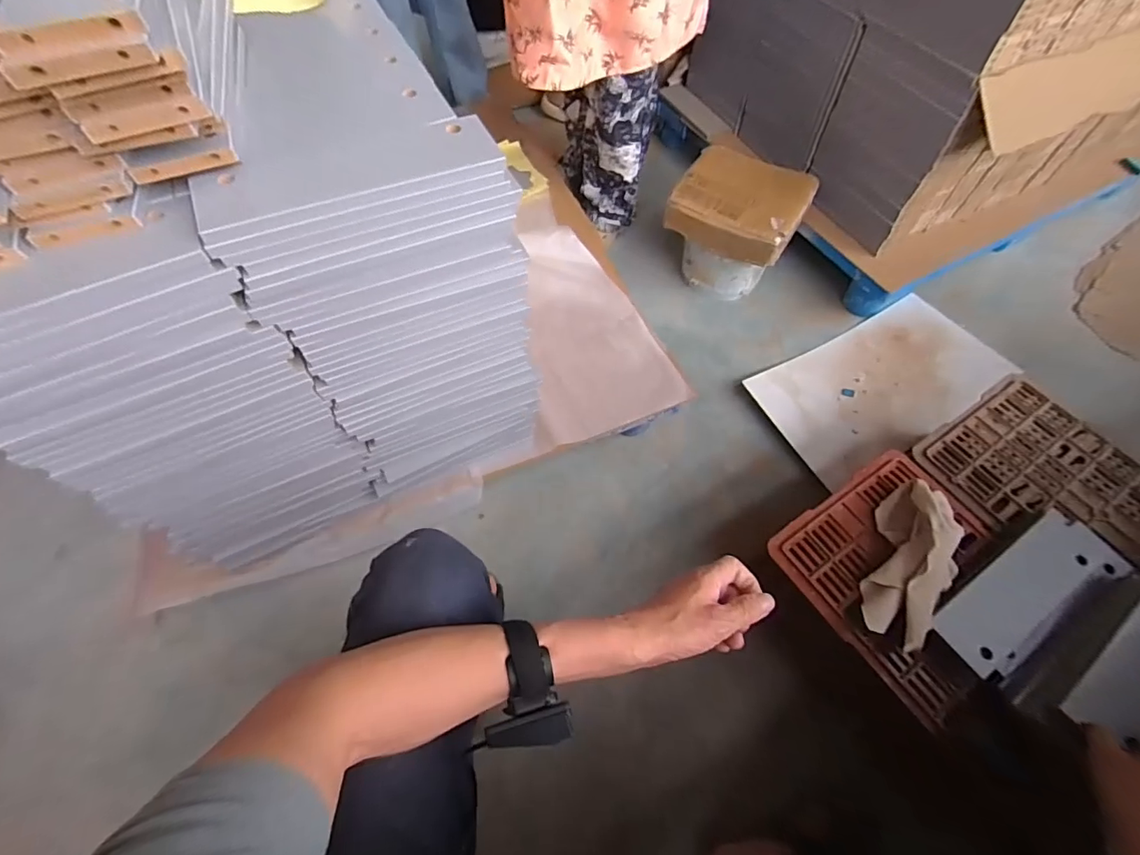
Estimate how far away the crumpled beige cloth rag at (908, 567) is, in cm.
69.0
